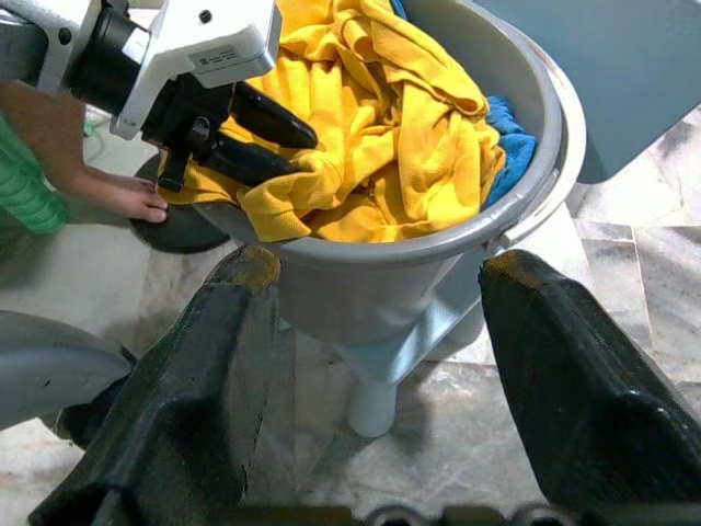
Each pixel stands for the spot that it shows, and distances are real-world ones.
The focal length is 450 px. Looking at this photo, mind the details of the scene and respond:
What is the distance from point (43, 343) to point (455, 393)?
2.178ft

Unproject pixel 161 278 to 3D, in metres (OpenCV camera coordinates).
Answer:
(-0.391, 0.037, 0.923)

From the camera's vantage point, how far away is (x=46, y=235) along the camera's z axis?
0.973 metres

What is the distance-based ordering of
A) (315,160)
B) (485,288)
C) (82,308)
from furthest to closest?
(82,308), (315,160), (485,288)

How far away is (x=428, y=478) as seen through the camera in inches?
29.80

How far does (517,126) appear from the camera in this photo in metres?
0.372

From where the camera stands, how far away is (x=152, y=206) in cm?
96.1

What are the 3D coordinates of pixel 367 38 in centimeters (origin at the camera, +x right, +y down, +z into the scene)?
(1.3, -16.7, 33.4)

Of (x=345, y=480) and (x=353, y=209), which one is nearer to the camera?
(x=353, y=209)

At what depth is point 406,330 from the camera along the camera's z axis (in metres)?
0.588

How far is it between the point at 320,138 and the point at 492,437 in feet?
2.206

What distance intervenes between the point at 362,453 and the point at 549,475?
76.3 cm

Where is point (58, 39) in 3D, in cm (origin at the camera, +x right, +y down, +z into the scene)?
(-12.9, -9.8, 19.7)

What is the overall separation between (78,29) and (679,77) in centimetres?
43.1

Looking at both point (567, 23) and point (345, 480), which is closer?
point (567, 23)

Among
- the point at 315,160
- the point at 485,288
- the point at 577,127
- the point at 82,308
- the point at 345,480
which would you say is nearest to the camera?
the point at 485,288

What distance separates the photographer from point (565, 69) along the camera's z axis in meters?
0.431

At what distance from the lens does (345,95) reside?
346 mm

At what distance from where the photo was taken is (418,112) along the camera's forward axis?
32.4 centimetres

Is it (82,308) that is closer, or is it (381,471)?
(381,471)

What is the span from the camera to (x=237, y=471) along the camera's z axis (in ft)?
0.225

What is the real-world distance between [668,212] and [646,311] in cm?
27.3

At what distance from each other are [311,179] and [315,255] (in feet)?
0.180
